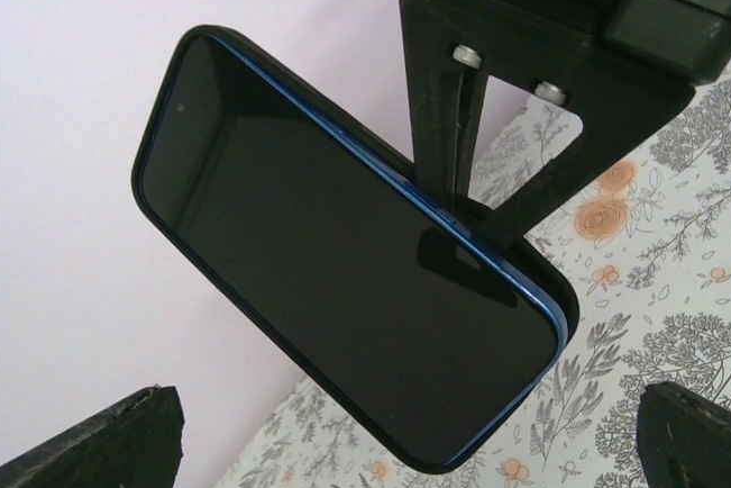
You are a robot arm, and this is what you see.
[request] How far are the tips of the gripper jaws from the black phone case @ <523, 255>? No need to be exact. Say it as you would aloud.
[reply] Six centimetres
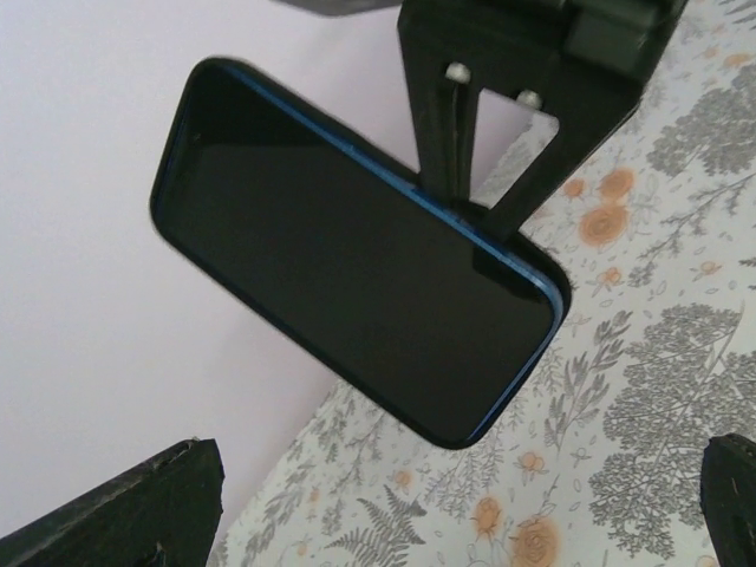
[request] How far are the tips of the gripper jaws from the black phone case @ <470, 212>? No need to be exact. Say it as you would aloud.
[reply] Nine centimetres
